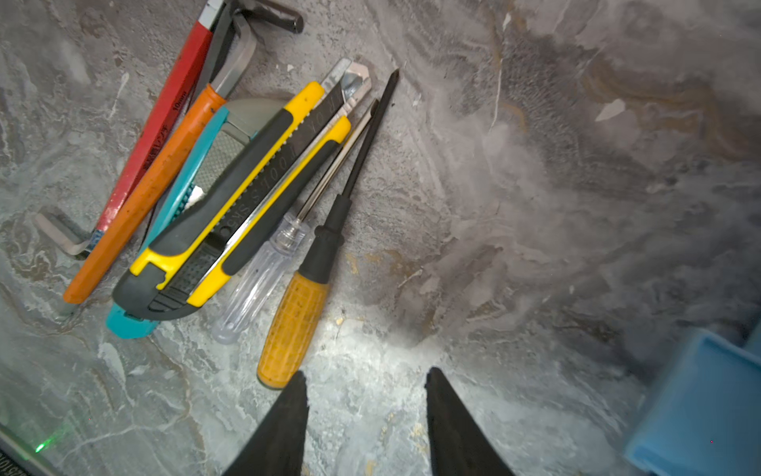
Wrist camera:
Is the amber-handled screwdriver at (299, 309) on the gripper's right or left side?
Relative to the end effector, the amber-handled screwdriver falls on the left.

Determine the axial distance between the fingertips and the amber-handled screwdriver.
The forward offset of the amber-handled screwdriver from the gripper's fingertips along the gripper's axis is 1.5 in.

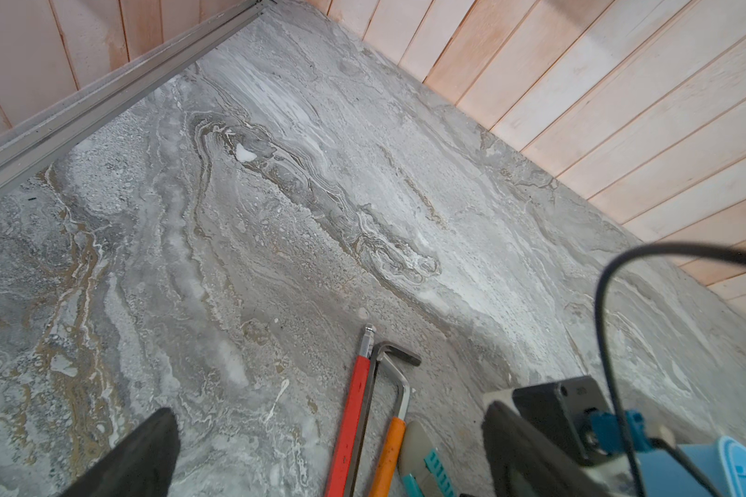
Is the handle at (383, 477) on the gripper's right or left side?
Relative to the end effector, the handle at (383, 477) falls on the right.

Determine the axial distance between the fingertips and the handle at (383, 477).
The forward offset of the handle at (383, 477) from the gripper's fingertips along the gripper's axis is 2.4 in.

